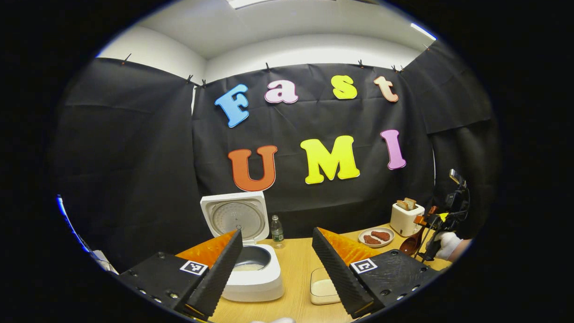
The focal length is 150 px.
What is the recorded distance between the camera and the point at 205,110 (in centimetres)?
90.7

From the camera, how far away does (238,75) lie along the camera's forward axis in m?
0.93

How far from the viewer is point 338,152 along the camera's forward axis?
829mm

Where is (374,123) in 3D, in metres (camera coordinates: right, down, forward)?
(0.570, -0.283, 0.820)

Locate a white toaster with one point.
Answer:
(405,216)

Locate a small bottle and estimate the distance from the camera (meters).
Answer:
(276, 228), 0.641 meters

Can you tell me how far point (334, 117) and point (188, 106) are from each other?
986mm

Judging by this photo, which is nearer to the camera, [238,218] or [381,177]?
[238,218]

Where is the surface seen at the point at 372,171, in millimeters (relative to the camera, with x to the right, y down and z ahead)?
(519, 62, 799)

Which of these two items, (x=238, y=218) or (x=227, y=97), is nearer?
(x=238, y=218)

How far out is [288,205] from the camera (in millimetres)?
822

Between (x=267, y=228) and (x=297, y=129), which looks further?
(x=297, y=129)

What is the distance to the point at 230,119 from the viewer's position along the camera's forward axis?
0.90m

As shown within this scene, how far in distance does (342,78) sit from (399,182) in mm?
892

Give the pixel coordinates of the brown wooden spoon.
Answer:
[410,245]

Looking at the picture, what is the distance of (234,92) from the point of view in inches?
35.87

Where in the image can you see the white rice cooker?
[259,281]

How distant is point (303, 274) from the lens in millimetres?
395

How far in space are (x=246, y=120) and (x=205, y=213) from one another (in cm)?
68.5

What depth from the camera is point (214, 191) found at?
2.829 feet

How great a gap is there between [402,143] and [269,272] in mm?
1064
